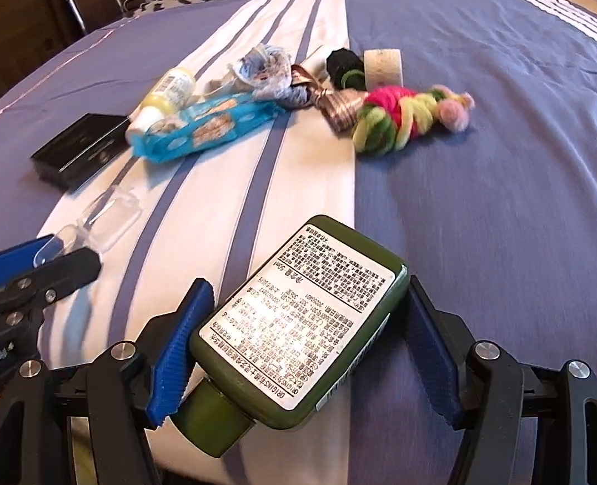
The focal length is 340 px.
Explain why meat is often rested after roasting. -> Resting lets the juices settle back through the meat, so less runs out when it is cut.
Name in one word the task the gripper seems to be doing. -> Grasping
What's the depth of the flat dark green bottle @ <302, 318> in this frame (inches)? Round it. Don't use digits. -> four inches
Is pixel <281, 311> more distant from the camera than 8 inches? True or false? -> false
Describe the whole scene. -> A black gripper with blue pads is positioned around a green bottle with a white printed label, lying on a blue and white striped cloth. Behind it is a loose group of small items, including a black box, a small bottle with a yellow label, a blue packet and a colorful knotted yarn object. A clear plastic item lies on the left, near another part of the gripper hardware.
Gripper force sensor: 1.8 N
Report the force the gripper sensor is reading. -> The gripper force sensor reads 1.8 N.
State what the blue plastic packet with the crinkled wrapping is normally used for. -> A packet like that is normally used to hold and protect whatever is packed inside it.
